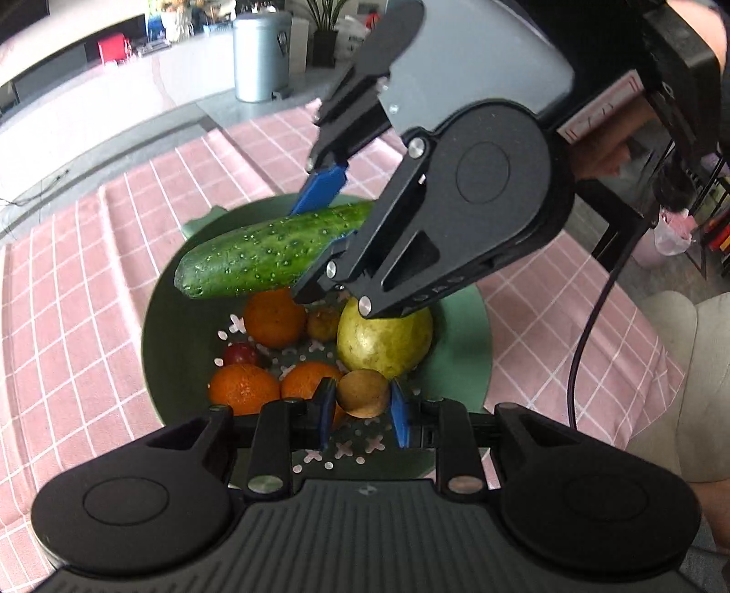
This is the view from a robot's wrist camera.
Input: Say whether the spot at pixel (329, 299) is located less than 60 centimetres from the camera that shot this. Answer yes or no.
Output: Yes
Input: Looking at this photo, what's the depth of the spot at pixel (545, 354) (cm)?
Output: Roughly 27.0 centimetres.
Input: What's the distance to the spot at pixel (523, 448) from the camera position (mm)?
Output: It's 69 millimetres away.
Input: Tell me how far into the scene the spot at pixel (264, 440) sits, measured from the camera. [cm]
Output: 7.8 centimetres.
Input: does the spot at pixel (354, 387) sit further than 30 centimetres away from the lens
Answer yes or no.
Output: No
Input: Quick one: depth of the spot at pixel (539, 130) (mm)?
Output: Estimated at 69 millimetres.
